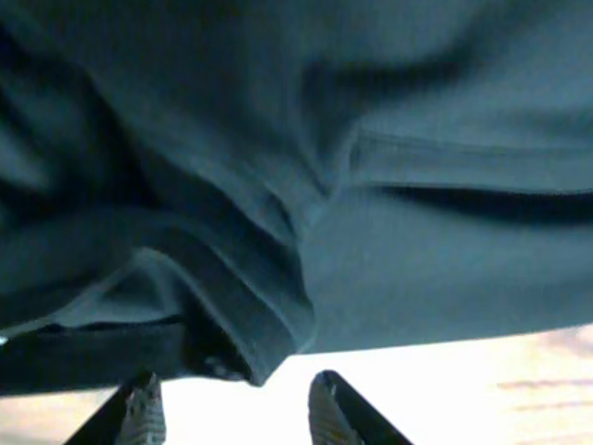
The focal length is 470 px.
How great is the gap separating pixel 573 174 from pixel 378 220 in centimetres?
7.5

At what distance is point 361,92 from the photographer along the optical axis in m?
0.147

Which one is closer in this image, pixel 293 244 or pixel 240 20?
pixel 240 20

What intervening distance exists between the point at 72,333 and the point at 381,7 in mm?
153

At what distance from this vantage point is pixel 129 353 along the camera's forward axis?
6.54 inches

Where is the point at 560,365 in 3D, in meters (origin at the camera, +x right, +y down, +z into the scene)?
(0.123, 0.067, 0.235)

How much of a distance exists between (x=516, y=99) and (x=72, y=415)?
212mm

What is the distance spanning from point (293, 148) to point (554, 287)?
132mm

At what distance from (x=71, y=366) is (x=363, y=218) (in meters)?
0.121

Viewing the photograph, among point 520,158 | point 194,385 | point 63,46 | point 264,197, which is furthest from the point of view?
point 194,385

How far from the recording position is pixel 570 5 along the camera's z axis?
0.485ft

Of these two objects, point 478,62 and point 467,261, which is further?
point 467,261

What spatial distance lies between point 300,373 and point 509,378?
101mm

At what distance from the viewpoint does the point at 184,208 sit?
148 mm

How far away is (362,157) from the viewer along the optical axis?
6.28 inches

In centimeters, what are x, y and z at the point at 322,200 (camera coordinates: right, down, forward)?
(0.8, -0.7, 16.0)

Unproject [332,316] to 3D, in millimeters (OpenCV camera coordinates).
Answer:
(14, 39, 196)

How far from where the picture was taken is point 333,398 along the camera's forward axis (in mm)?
79

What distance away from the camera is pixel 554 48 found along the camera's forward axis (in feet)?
0.497

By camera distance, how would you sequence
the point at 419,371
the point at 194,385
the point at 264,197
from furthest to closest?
the point at 419,371, the point at 194,385, the point at 264,197

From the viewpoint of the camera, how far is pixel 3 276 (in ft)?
0.468

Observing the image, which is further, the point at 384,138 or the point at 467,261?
the point at 467,261

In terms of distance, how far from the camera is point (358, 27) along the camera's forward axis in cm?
14.1
